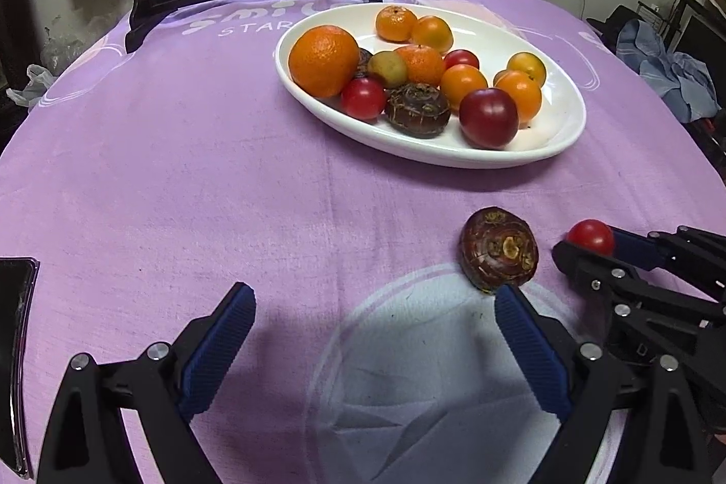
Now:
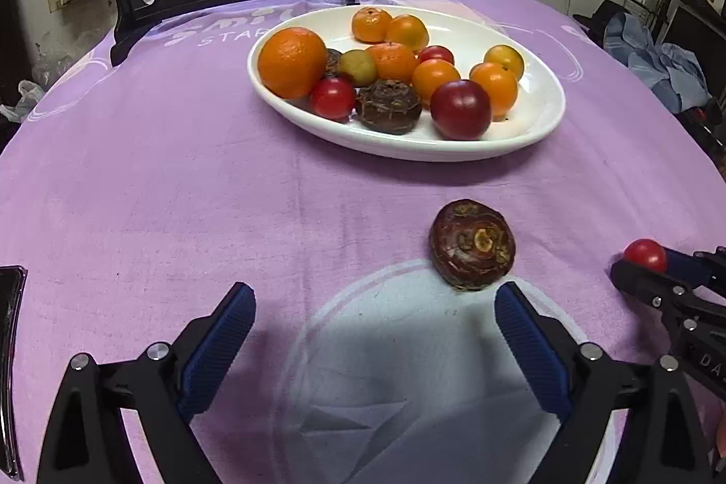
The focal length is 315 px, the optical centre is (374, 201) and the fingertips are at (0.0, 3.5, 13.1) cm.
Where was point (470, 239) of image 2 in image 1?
[498, 246]
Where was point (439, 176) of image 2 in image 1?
[465, 182]
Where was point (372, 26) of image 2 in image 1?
[397, 25]
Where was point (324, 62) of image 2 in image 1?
[356, 62]
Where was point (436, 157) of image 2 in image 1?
[464, 163]
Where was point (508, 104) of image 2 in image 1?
[532, 113]
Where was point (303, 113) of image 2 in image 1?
[334, 112]
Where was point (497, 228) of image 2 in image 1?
[523, 237]
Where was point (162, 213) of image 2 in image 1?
[188, 209]
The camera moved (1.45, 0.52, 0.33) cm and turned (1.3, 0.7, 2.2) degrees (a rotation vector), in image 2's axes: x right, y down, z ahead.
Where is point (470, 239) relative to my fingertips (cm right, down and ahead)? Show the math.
Match in image 1: (498, 246)
Lens distortion: too large to triangulate
Depth ≈ 13.3 cm
Right of the camera = (x − centre x) × depth ÷ focal length = (470 − 374) × 13.3 ÷ 315 = 4.1 cm
Down from the camera = (y − centre y) × depth ÷ focal length = (239 − 201) × 13.3 ÷ 315 = 1.6 cm
From the fingertips = (right, down, depth) − fingertips = (4.1, 1.6, 13.3) − (0.0, 3.5, 13.1) = (4.1, -1.9, 0.2) cm
Between the fingers? maybe
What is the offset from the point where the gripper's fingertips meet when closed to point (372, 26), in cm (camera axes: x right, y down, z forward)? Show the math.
Match in image 1: (397, 25)
Lens distortion: too large to triangulate
Depth ≈ 27.4 cm
Right of the camera ≈ -0.2 cm
Down from the camera ≈ -17.1 cm
From the fingertips = (right, down, depth) − fingertips = (-0.2, -17.1, 27.4) − (0.0, 3.5, 13.1) = (-0.2, -20.6, 14.3) cm
Between the fingers? no
